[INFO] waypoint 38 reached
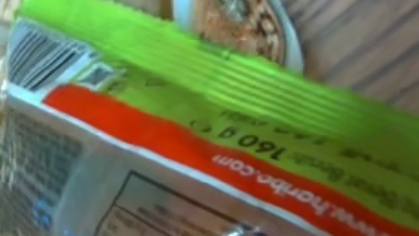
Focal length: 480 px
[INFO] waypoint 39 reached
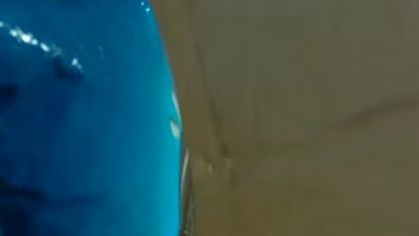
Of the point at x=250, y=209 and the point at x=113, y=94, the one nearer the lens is the point at x=113, y=94.
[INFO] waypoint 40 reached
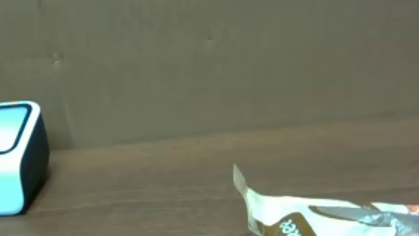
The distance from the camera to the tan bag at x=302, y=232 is 35 cm.
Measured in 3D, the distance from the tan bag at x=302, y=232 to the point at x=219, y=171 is 20 cm.
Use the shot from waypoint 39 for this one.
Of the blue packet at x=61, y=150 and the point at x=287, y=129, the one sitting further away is the point at x=287, y=129.
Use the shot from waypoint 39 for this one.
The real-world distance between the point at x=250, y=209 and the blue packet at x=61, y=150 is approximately 19 cm.
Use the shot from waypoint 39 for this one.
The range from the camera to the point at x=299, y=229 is 24 cm.
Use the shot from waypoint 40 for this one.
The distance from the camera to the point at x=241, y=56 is 61 cm.
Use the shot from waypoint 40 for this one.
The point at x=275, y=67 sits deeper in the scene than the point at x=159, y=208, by 14 cm.
